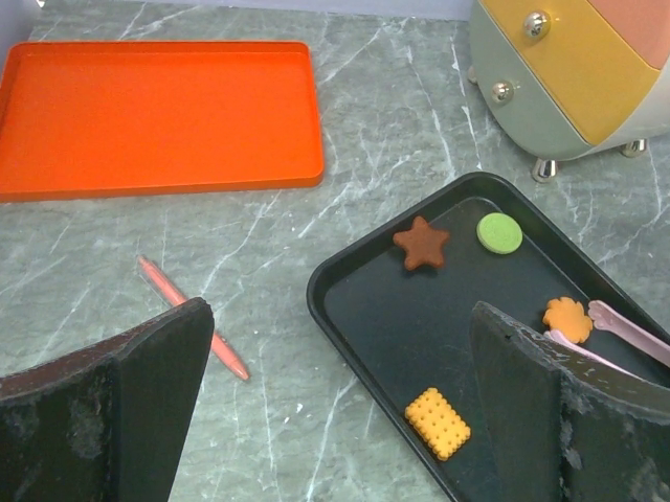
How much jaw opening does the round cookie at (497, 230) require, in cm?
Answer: It's about 4.3 centimetres across.
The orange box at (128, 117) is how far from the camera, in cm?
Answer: 46.9 centimetres, roughly.
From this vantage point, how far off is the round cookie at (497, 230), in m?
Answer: It's 0.440 metres away.
